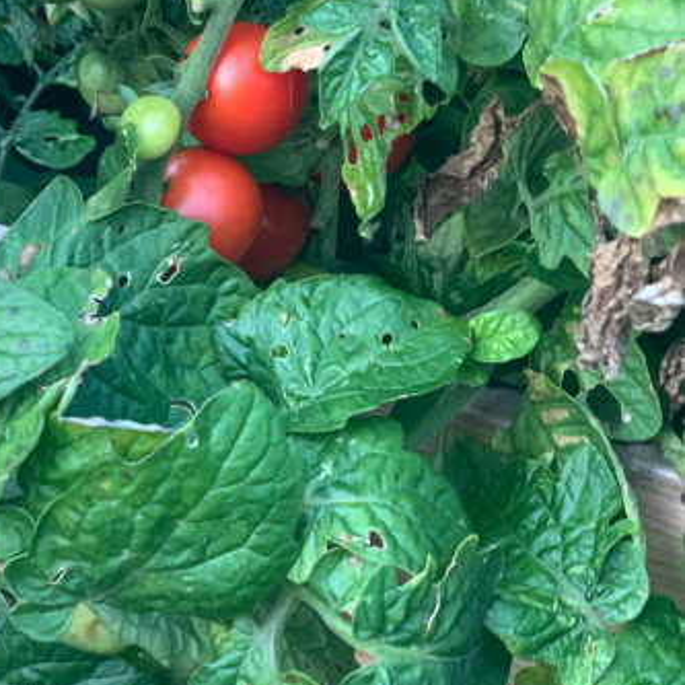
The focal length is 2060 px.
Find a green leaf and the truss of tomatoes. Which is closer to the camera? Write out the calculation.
Green leaf: at (163, 511), depth ≈ 42.0 cm
Truss of tomatoes: at (231, 136), depth ≈ 52.3 cm
Depths: 42.0 < 52.3
Closer to the camera: green leaf
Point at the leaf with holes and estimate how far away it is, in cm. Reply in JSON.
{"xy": [340, 348], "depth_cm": 45.7}
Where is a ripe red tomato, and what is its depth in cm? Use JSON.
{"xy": [245, 97], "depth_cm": 51.3}
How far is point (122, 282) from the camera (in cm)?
46.9
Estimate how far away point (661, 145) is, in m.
0.403
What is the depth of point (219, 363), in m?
0.466
